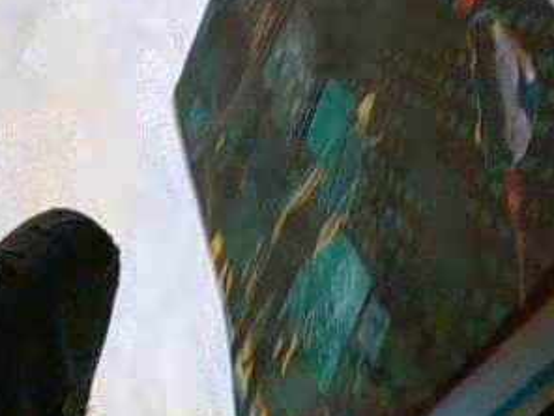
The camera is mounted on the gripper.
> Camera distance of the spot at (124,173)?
about 26.7 centimetres
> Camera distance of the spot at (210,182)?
about 20.1 centimetres
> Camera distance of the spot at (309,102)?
about 15.0 centimetres
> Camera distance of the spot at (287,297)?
about 14.9 centimetres
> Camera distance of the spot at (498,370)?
about 9.5 centimetres
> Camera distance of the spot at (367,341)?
about 12.1 centimetres
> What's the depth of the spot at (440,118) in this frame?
about 10.4 centimetres
